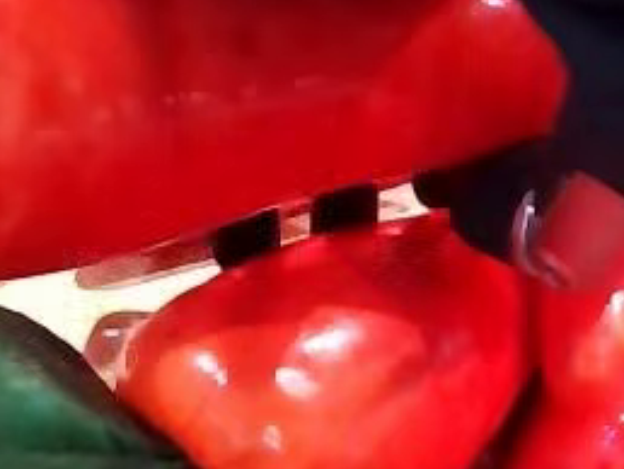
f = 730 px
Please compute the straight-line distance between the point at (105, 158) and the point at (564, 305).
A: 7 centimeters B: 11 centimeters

A

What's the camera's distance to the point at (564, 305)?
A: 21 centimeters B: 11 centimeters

B

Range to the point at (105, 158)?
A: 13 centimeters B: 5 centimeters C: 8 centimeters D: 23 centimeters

C

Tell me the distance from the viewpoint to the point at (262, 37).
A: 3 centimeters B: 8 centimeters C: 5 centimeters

B

